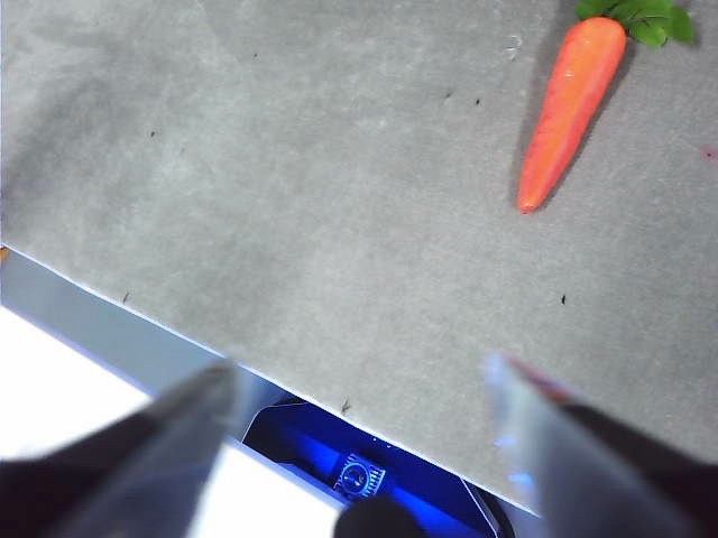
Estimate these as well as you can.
From the wrist camera's point of view, how high or low is the carrot @ column 595, row 44 relative to the gripper's aim in millimeters?
Answer: Up 89 mm
Left or right of the gripper: the carrot @ column 595, row 44?
Answer: Right
Along the approach vector, what's the offset from the TCP to the carrot @ column 595, row 44 in millimeters?
Answer: About 257 mm
